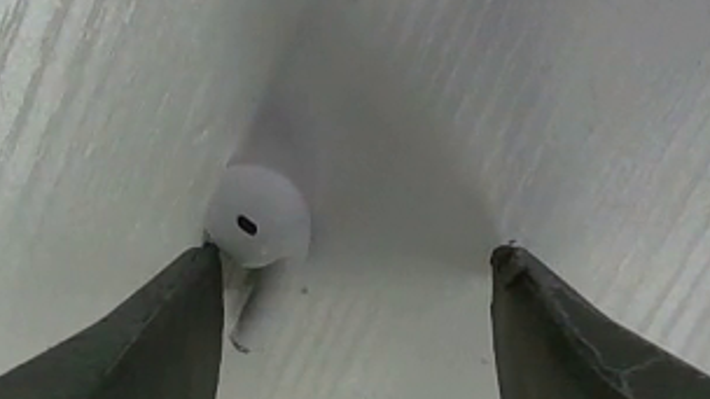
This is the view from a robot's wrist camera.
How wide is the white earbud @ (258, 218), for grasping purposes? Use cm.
1.7
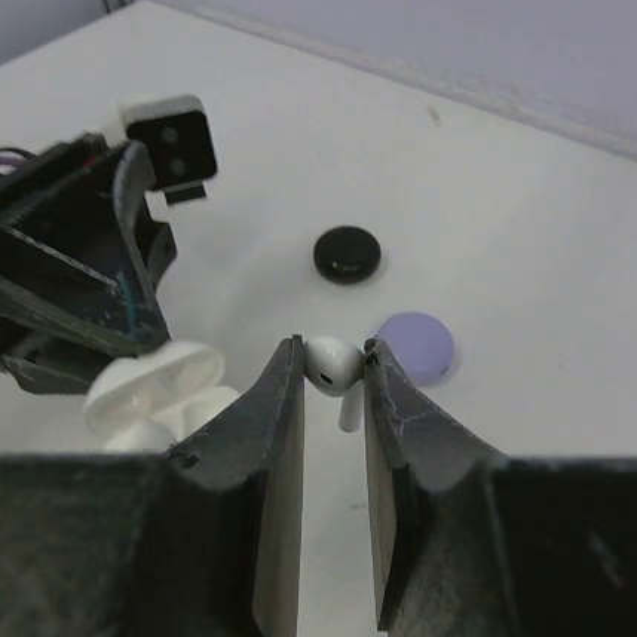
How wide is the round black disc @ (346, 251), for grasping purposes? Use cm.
4.7
